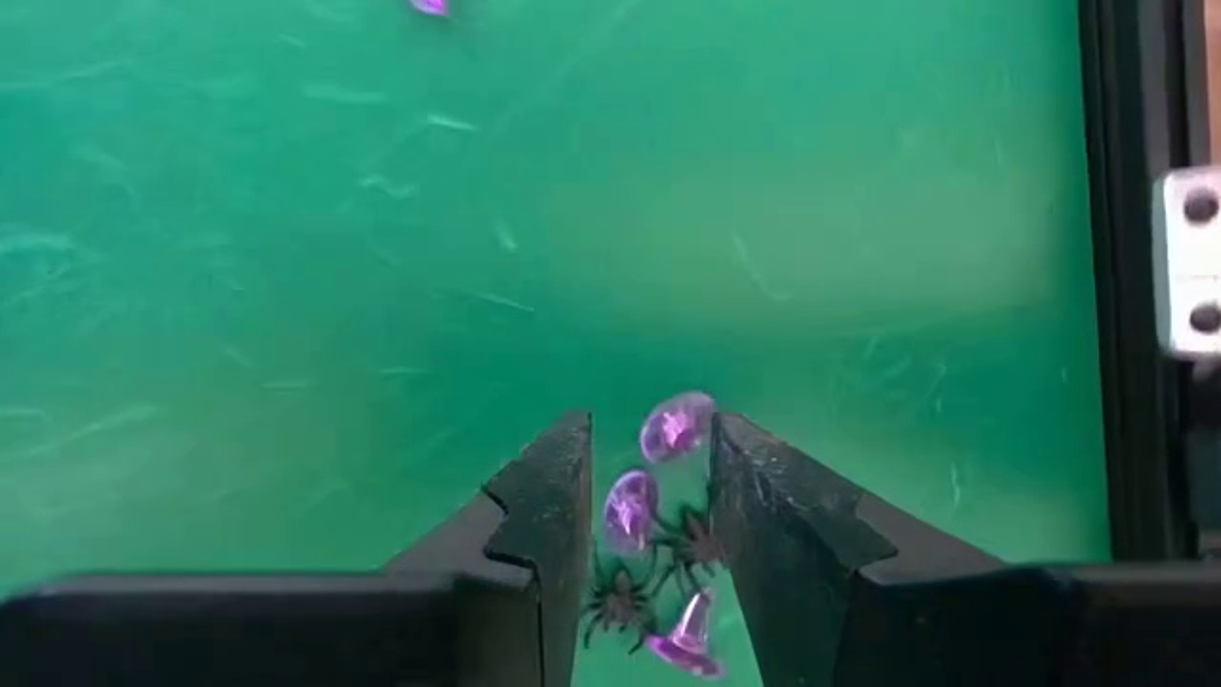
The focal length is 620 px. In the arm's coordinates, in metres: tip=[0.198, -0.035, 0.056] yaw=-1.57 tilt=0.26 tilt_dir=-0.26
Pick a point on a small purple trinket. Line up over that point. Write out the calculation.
Small purple trinket: pixel (676, 428)
Going straight down, the gripper lands at: (628, 383)
Error right in the picture ≈ 0.014 m
Error up in the picture ≈ -0.013 m
Picture right, in the arm's axes = (cos(yaw), sin(yaw)) = (cos(-1.57), sin(-1.57)) = (0.001, -1.000)
Picture up, in the arm's axes = (-sin(yaw), cos(yaw)) = (1.000, 0.001)
Move = error right * picture right + error up * picture up = 0.014 * (0.001, -1.000) + (-0.013) * (1.000, 0.001) = (-0.013, -0.014) m
Target = tip + move = (0.198, -0.035) + (-0.013, -0.014) = (0.185, -0.049) m
Distance to move = sqrt((-0.013)^2 + (-0.014)^2) = 0.019 m
Already lined up (within 0.02 m)? 0.019 < 0.02, so yes
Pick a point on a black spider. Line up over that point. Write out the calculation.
Black spider: pixel (620, 600)
Going straight down, the gripper lands at: (628, 383)
Error right in the picture ≈ -0.002 m
Error up in the picture ≈ -0.063 m
Picture right, in the arm's axes = (cos(yaw), sin(yaw)) = (cos(-1.57), sin(-1.57)) = (0.001, -1.000)
Picture up, in the arm's axes = (-sin(yaw), cos(yaw)) = (1.000, 0.001)
Move = error right * picture right + error up * picture up = -0.002 * (0.001, -1.000) + (-0.063) * (1.000, 0.001) = (-0.063, 0.002) m
Target = tip + move = (0.198, -0.035) + (-0.063, 0.002) = (0.135, -0.033) m
Distance to move = sqrt((-0.063)^2 + 0.002^2) = 0.063 m
Already lined up (within 0.02 m)? 0.063 >= 0.02, so no
